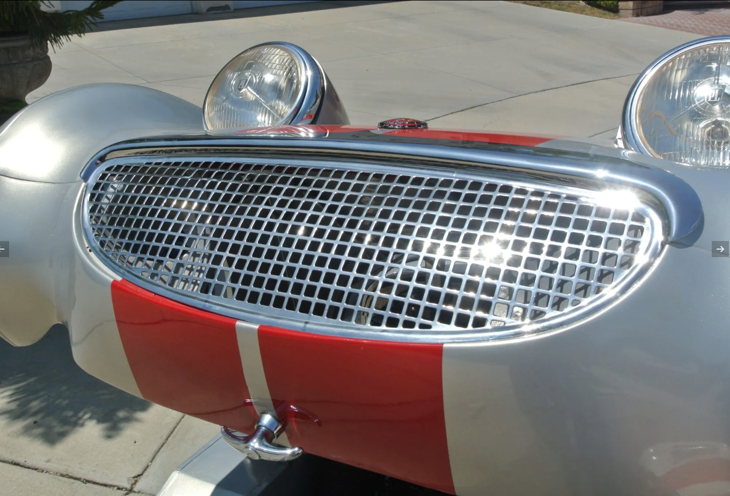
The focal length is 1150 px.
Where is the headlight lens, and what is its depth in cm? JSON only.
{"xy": [264, 90], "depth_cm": 171.1}
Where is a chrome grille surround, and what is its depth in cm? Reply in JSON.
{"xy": [367, 243], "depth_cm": 123.1}
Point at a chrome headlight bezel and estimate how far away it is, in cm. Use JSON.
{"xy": [303, 97], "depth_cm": 168.2}
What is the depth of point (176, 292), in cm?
129.4
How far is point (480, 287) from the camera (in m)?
1.16
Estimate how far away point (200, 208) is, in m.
1.34
